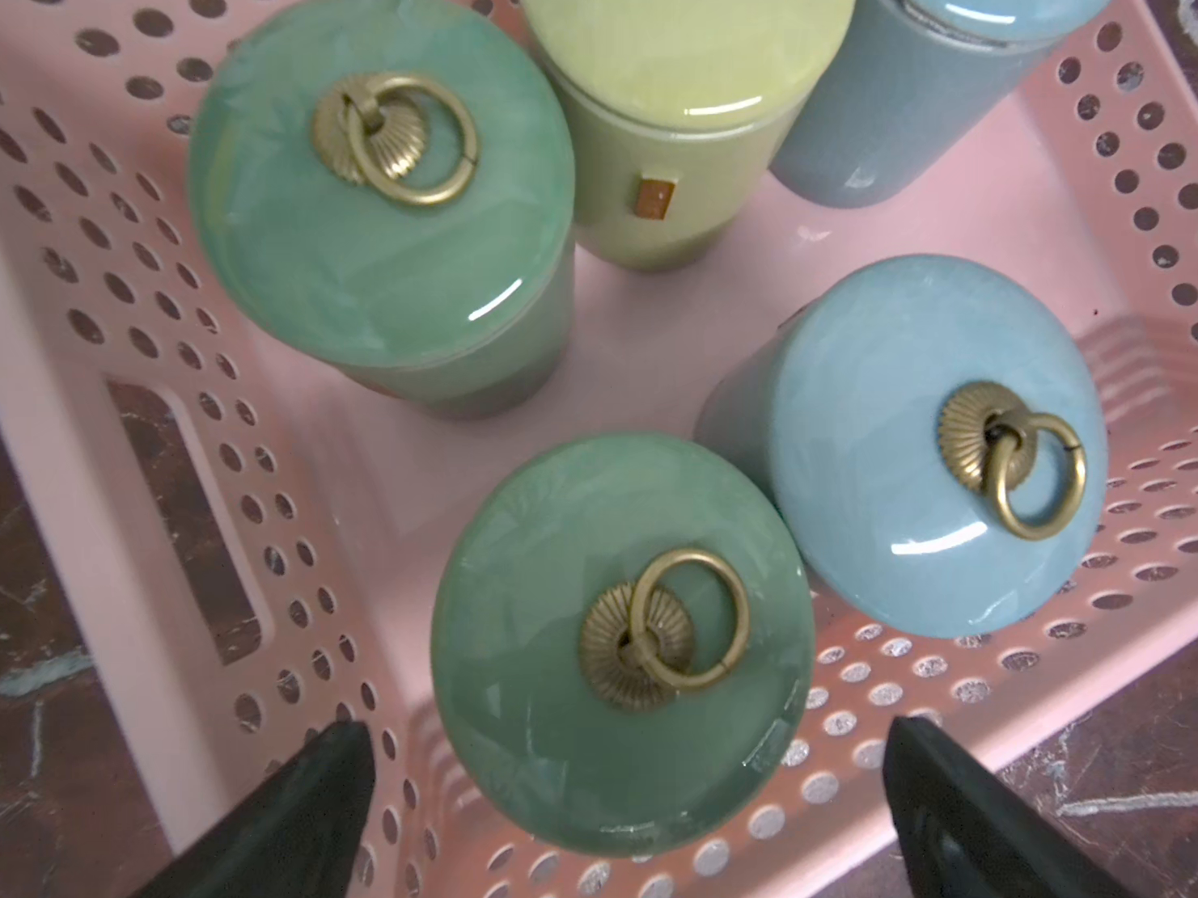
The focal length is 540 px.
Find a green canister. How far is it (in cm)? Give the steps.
Pixel: (383, 165)
Edges: (190, 199), (571, 202)
Apparent size = sqrt((571 - 190)^2 + (202 - 199)^2) = 381 px
Real size ≈ 7.7 cm
Depth = focal length * real size / apparent size = 540 * 7.7 / 381 = 10.9 cm
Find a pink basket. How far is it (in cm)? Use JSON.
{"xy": [32, 61], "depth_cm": 13.7}
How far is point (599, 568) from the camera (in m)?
0.10
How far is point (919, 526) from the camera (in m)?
0.11
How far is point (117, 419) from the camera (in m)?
0.12
